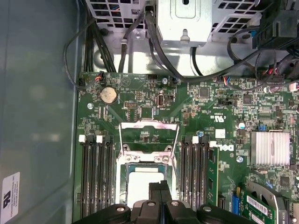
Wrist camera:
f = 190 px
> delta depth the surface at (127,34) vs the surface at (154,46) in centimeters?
The depth of the surface at (127,34) exceeds that of the surface at (154,46) by 7.2 cm.
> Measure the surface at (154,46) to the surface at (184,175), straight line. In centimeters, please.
The distance from the surface at (154,46) to the surface at (184,175) is 15.7 cm.
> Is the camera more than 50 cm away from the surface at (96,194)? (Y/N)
N
